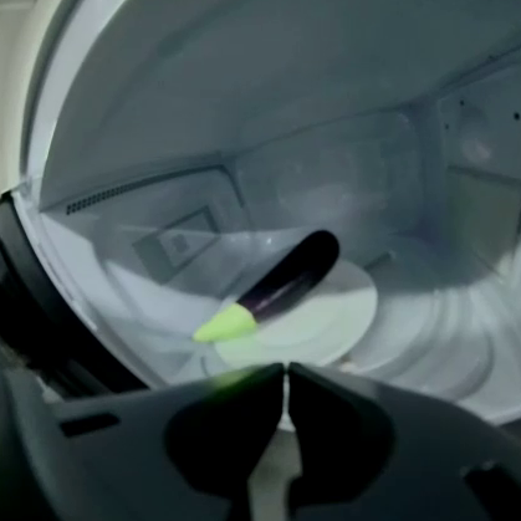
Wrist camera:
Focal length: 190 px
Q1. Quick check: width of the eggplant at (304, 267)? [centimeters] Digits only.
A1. 3.5

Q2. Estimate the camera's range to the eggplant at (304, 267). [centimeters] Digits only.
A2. 16.8

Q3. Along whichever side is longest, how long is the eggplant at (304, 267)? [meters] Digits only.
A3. 0.142

